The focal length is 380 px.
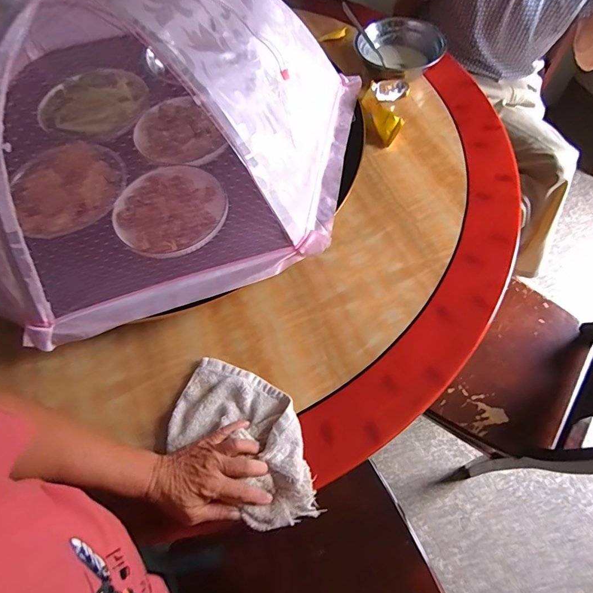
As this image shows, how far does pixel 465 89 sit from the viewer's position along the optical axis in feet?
2.607

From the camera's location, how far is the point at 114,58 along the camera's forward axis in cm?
90.1

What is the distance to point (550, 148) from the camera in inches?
35.03

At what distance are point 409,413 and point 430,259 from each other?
0.250 meters

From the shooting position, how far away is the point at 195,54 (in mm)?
483

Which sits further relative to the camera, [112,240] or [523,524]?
[523,524]

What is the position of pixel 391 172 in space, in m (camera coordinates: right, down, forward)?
(0.175, -0.227, 0.701)

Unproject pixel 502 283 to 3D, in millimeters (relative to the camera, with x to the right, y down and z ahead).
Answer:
(317, -19, 578)

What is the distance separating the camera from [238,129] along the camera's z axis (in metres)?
0.500

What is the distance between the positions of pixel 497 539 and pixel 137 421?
1.083m

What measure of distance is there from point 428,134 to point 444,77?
0.174 m

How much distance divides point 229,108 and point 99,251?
0.831ft

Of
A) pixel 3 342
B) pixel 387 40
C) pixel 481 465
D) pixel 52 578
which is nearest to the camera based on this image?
pixel 52 578

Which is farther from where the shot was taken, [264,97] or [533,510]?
[533,510]

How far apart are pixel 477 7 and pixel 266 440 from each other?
1.055 meters

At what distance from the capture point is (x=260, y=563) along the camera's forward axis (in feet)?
2.384

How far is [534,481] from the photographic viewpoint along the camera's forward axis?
1106 millimetres

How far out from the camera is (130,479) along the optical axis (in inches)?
16.46

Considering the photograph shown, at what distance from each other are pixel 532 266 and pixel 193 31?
1.035 meters

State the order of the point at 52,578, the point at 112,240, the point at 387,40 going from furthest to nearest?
the point at 387,40
the point at 112,240
the point at 52,578

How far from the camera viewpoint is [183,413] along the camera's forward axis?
516 millimetres

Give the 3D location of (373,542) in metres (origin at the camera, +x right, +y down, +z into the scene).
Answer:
(0.150, 0.480, 0.733)

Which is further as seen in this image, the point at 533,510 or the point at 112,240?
the point at 533,510
